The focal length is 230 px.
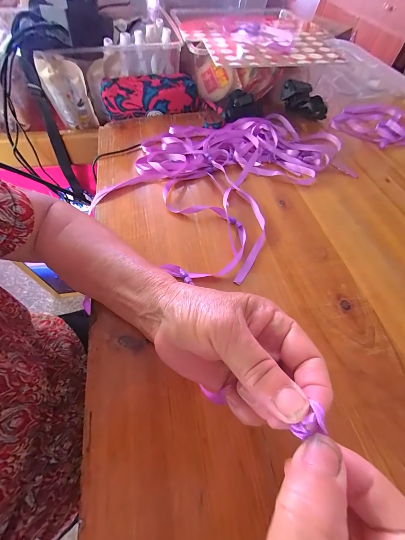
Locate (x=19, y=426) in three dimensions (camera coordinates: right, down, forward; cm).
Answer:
(-18.3, 15.7, 23.3)

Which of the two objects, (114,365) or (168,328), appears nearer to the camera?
(168,328)

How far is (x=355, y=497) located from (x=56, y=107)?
696mm

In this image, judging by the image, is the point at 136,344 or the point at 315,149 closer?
the point at 136,344

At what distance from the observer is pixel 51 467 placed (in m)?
0.263

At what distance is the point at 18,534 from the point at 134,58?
2.335 feet

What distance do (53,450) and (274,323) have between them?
300mm

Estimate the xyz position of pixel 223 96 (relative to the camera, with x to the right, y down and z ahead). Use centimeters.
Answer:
(4.4, -36.5, 48.8)

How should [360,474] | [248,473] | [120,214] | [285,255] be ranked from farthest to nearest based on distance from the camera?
[120,214] > [285,255] > [248,473] > [360,474]

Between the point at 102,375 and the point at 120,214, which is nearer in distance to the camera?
the point at 102,375

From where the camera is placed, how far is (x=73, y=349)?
0.340 meters

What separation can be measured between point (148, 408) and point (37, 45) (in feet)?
2.012

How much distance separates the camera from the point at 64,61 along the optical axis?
42.2 cm

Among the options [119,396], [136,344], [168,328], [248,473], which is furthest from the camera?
[136,344]

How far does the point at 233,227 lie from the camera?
0.314m

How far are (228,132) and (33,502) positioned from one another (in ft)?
1.799

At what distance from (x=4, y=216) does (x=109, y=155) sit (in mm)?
245

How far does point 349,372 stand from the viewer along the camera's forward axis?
0.718ft

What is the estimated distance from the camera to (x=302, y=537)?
3.14 inches

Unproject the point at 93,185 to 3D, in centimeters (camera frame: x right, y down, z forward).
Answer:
(-28.0, -21.8, 59.8)

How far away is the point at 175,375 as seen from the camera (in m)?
0.221

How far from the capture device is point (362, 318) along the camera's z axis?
0.811ft

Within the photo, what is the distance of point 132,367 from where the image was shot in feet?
0.740
